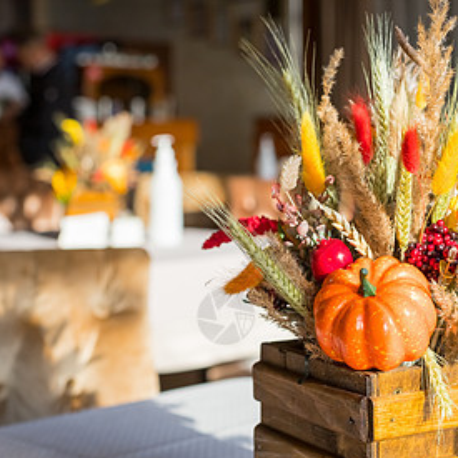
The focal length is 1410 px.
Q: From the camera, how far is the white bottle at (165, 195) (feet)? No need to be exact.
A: Estimated at 8 ft.
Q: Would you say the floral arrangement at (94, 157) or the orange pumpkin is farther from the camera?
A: The floral arrangement is more distant.
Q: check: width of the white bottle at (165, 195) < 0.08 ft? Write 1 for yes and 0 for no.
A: 0
